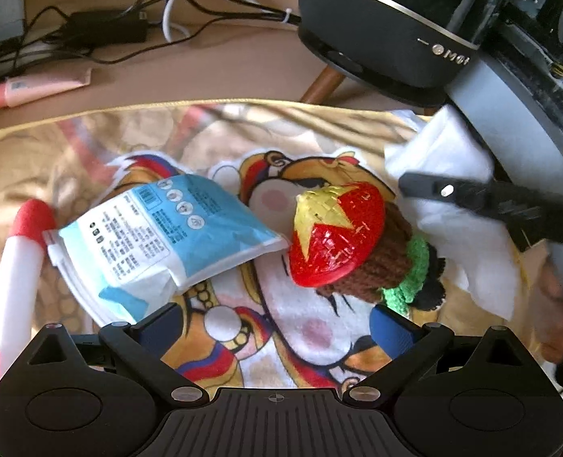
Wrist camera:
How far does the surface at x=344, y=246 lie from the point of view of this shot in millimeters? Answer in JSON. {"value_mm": 151}
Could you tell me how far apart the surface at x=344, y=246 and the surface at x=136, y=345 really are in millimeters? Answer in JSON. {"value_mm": 109}
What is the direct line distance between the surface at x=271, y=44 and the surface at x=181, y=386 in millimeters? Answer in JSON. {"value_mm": 411}
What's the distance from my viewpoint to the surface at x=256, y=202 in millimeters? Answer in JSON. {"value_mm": 220}
